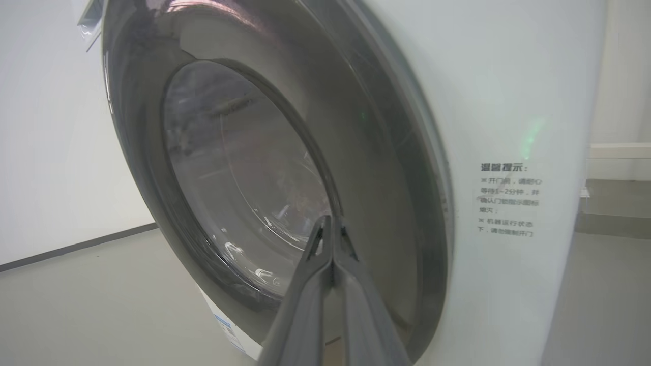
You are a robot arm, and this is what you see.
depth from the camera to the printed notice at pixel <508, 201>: 15.2cm
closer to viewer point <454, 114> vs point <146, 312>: Point <454, 114>
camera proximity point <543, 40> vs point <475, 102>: Point <543, 40>
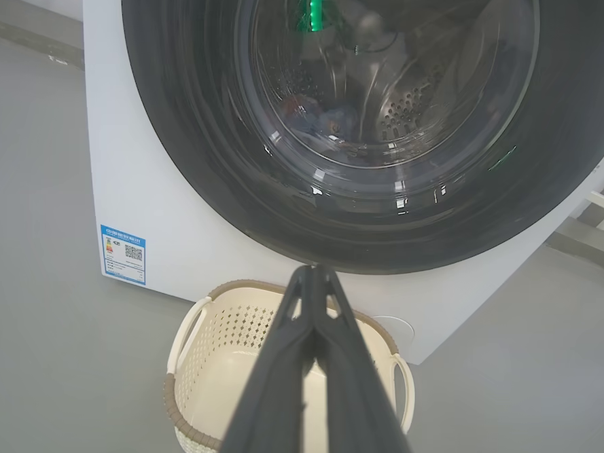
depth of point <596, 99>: 29.3cm
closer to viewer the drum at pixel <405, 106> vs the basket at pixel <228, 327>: The drum
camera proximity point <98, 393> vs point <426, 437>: Point <98, 393>
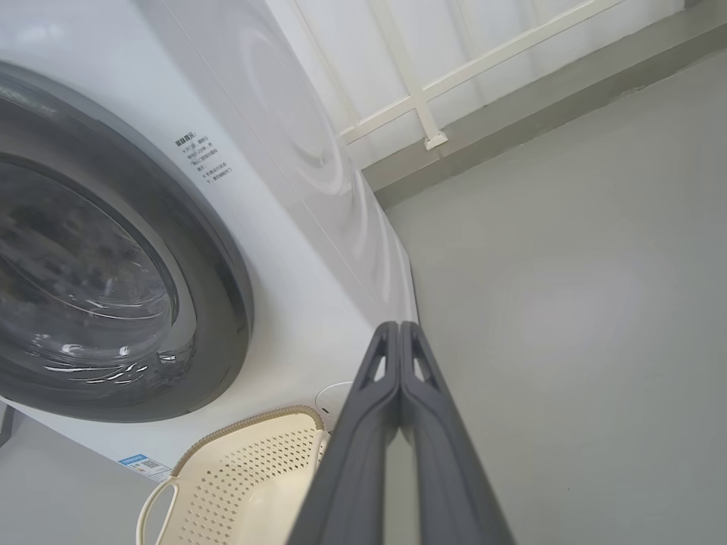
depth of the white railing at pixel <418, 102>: 126.8cm
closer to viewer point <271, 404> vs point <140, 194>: Point <140, 194>
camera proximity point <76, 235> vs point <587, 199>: Point <76, 235>
